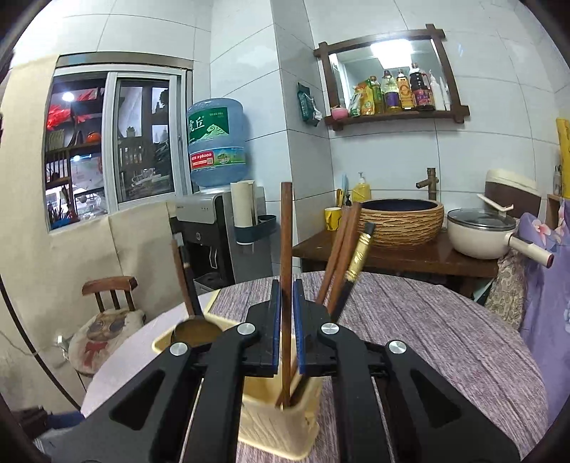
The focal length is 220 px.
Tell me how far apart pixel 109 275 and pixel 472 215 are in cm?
141.9

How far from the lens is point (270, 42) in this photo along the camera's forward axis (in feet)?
2.413

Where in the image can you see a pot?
(481, 232)

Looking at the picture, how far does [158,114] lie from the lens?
0.875m

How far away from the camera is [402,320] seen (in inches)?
14.03

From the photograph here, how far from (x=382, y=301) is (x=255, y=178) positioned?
0.765 m

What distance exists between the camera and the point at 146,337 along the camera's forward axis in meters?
0.355

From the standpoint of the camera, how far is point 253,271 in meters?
0.956

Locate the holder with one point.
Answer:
[271,420]

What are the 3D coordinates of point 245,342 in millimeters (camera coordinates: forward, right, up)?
(76, -15, -43)

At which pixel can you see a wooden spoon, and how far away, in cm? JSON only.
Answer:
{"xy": [196, 331], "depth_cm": 16.7}

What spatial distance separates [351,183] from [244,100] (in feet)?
2.308

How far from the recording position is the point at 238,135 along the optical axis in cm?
85.7

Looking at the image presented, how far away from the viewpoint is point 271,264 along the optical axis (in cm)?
105.6

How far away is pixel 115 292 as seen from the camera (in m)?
0.645

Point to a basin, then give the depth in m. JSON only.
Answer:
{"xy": [403, 221], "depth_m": 0.634}

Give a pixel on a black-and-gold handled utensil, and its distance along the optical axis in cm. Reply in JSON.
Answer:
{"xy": [358, 256], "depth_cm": 13.7}

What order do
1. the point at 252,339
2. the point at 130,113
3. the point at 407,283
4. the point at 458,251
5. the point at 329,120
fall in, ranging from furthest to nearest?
the point at 329,120 → the point at 130,113 → the point at 458,251 → the point at 407,283 → the point at 252,339

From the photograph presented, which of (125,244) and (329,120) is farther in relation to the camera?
(329,120)

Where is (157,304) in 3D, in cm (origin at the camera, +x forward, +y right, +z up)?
(88.4, -61.5, -35.7)

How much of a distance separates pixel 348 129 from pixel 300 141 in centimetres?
34.9

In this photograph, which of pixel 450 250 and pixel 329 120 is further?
pixel 329 120
